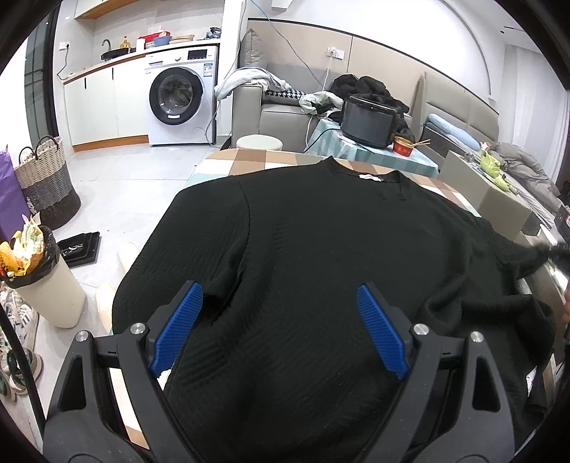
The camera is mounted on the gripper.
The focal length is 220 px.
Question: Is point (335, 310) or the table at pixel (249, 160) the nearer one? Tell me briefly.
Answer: Looking at point (335, 310) and the table at pixel (249, 160), the camera sits closer to point (335, 310).

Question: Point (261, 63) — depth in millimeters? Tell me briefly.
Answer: Relative to the camera, point (261, 63) sits at a depth of 1638 mm.

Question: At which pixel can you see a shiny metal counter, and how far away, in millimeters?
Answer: There isn't a shiny metal counter in this view.

